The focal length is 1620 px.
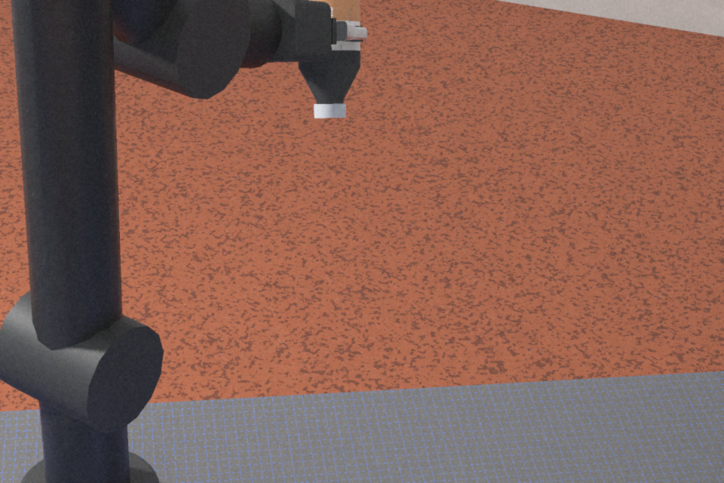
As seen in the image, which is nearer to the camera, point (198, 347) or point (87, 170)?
point (87, 170)

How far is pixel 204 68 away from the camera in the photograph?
1292 millimetres

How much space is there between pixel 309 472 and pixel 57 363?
31.0 cm

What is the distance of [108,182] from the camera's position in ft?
4.138

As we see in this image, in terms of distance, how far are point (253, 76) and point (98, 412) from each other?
2.379 metres

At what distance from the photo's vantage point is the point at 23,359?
52.64 inches

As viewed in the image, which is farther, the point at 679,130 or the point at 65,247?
the point at 679,130

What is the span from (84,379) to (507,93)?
95.51 inches

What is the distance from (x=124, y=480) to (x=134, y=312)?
4.741 ft

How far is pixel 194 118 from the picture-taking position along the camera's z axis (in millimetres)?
3470

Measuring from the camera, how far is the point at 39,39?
1180 mm

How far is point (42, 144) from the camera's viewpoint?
122.5cm

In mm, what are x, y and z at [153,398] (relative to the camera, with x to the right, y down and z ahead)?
(-341, 257, 2648)

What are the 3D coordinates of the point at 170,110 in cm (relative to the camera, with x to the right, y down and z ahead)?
(-41.3, -28.3, 349.7)

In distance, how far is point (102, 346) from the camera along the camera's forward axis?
1.310m

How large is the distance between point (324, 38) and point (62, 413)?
15.73 inches

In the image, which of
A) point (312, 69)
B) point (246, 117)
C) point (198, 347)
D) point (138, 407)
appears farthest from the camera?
point (246, 117)

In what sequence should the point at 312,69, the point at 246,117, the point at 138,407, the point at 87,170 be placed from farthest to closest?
the point at 246,117
the point at 312,69
the point at 138,407
the point at 87,170

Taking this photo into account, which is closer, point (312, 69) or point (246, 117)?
point (312, 69)

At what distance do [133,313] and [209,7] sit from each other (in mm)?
1635

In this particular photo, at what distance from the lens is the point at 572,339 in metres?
2.833

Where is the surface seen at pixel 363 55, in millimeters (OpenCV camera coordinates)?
(3, -432, 3763)

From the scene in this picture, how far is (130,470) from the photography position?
1.465 meters
